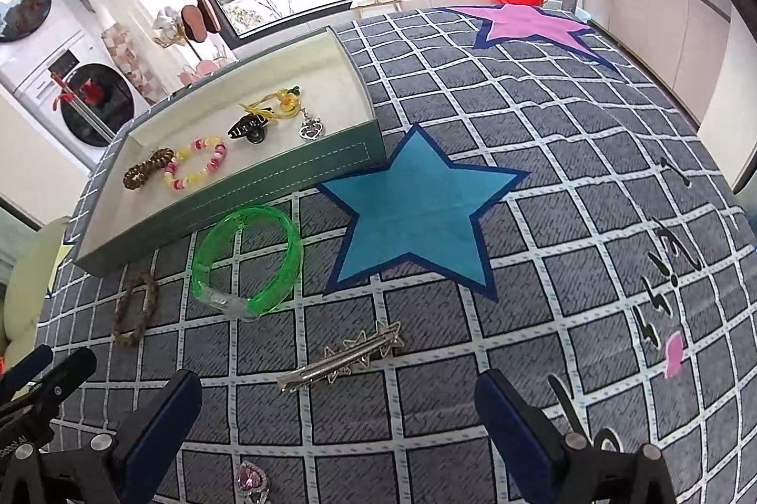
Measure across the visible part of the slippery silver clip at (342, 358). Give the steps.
True size ≈ 6.4 cm
Opposite edges: (281, 389), (399, 331)
Size in pixels = sqrt((399 - 281)^2 + (389 - 331)^2) = 131 px
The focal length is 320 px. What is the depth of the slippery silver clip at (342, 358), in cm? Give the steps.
Depth = focal length * true size / size in pixels = 320 * 6.4 / 131 = 15.6 cm
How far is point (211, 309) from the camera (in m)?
0.193
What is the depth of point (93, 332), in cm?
22.8
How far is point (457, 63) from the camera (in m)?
0.225
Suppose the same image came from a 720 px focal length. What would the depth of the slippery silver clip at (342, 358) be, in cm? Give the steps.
Depth = focal length * true size / size in pixels = 720 * 6.4 / 131 = 35.2 cm
